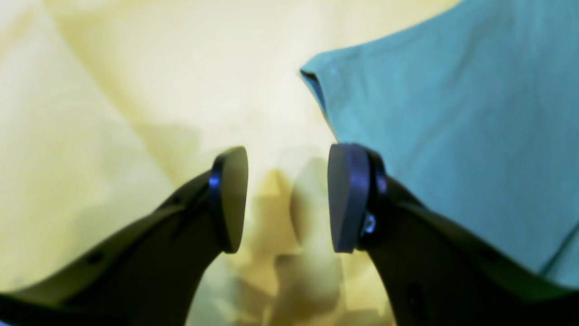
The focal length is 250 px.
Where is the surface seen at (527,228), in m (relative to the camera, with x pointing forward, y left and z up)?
(0.187, -0.180, -0.048)

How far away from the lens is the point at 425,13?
18.2 centimetres

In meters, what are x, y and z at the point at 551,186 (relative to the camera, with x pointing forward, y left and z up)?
(0.194, -0.207, -0.017)

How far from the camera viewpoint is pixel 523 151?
190 millimetres

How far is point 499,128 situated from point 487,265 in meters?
0.184

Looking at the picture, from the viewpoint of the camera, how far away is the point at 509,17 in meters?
0.195

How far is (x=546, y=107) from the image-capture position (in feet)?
0.648

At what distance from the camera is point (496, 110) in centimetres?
18.6

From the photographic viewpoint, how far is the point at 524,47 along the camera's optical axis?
0.642 ft

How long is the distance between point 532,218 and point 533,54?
5.26 inches

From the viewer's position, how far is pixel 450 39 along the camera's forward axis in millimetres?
181

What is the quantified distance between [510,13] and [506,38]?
0.075 ft

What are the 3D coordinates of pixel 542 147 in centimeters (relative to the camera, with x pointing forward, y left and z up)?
(19.4, -19.9, 1.4)

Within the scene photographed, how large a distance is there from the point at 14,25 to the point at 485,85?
0.292 metres

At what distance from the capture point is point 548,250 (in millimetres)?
190

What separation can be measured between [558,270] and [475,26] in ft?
0.665

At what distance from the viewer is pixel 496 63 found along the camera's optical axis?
0.618 feet
